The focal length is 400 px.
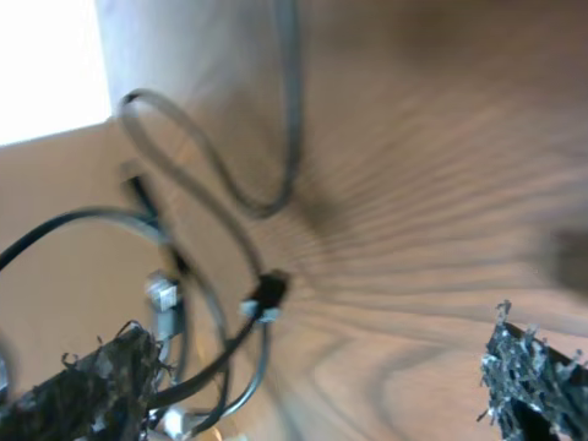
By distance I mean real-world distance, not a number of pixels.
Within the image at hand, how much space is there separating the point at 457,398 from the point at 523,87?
120 millimetres

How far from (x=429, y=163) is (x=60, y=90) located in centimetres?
87.7

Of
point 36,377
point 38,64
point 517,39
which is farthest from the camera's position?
point 36,377

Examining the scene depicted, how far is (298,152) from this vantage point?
0.194 metres

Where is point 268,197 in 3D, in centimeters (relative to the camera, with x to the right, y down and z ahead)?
(-1.5, -1.4, 24.8)

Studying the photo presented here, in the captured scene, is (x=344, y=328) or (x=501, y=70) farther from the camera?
(x=344, y=328)

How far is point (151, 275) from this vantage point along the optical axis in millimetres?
957

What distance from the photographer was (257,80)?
20.4 centimetres

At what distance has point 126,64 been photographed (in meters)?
0.501

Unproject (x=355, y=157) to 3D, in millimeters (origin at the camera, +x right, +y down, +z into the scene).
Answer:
(24, -25, 155)

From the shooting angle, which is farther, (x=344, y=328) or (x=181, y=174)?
(x=181, y=174)

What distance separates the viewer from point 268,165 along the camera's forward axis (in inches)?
9.10

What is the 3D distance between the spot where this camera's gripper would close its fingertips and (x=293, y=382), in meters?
0.283

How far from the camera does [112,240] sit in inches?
37.05

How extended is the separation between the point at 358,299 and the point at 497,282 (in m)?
0.086

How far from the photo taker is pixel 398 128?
0.129m

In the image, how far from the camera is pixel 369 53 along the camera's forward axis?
12.8cm

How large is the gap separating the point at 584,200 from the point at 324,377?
0.230 m

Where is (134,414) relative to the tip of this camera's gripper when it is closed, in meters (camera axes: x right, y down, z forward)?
(-0.042, 0.012, 0.001)

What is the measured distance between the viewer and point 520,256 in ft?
0.346

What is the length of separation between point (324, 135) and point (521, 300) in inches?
3.86

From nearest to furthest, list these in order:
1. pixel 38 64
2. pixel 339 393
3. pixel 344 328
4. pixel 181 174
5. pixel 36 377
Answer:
pixel 344 328 → pixel 339 393 → pixel 181 174 → pixel 38 64 → pixel 36 377

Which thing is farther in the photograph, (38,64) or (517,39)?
(38,64)

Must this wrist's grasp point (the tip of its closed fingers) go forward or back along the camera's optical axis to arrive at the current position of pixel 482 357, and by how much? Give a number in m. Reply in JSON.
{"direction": "forward", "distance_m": 0.037}

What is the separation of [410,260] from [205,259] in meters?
0.394

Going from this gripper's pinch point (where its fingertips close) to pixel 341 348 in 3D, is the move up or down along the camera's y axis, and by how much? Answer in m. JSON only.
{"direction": "down", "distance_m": 0.041}

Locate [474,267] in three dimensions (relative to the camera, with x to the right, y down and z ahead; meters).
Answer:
(0.056, 0.015, 0.121)
